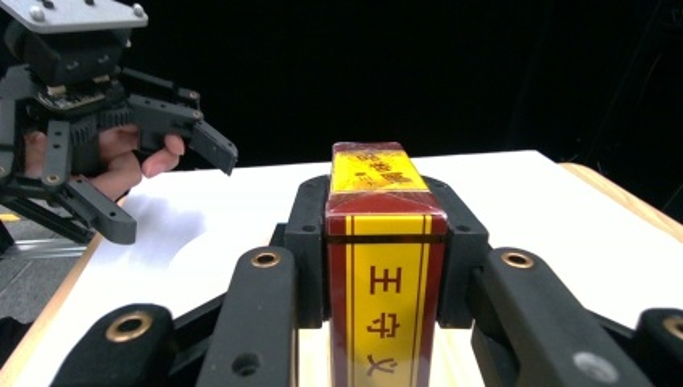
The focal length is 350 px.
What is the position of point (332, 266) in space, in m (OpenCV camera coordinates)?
(-0.001, 0.017, 0.080)

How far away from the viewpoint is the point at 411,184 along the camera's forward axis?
0.295 feet

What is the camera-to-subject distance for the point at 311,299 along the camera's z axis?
0.266 ft

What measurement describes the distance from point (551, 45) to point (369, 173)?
111.8 centimetres

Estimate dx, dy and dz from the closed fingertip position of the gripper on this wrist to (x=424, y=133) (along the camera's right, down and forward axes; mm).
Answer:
(254, -187, 939)

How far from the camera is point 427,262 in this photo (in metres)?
0.08

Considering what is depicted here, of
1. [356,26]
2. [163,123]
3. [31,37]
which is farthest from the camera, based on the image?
[356,26]

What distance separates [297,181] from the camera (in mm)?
385

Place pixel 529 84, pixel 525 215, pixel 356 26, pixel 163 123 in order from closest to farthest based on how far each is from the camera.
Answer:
pixel 163 123
pixel 525 215
pixel 356 26
pixel 529 84

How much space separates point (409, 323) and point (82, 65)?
23.1 centimetres

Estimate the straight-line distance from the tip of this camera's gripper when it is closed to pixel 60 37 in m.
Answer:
0.20

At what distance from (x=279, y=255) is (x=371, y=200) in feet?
0.08

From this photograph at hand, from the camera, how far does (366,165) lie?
10.7 cm

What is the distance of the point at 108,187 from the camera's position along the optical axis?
270 mm

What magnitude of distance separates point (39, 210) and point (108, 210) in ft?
4.70

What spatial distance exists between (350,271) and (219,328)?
34mm

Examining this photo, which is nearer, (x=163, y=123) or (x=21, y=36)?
(x=21, y=36)

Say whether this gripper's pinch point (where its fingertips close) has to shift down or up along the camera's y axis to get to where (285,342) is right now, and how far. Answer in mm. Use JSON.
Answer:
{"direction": "down", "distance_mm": 19}

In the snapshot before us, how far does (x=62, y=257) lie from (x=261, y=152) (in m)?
0.96

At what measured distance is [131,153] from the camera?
0.947ft

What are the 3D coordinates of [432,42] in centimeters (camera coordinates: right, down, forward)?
(25.1, -39.9, 91.3)

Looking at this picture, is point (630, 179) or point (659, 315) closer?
point (659, 315)

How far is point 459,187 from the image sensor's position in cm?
37.4

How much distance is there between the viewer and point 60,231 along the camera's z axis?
1.28m

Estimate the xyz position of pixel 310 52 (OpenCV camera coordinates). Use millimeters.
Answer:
(-70, -361, 884)

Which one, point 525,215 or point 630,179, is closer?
point 525,215

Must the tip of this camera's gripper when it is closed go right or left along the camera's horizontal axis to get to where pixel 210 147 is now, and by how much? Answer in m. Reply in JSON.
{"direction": "left", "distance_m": 0.102}
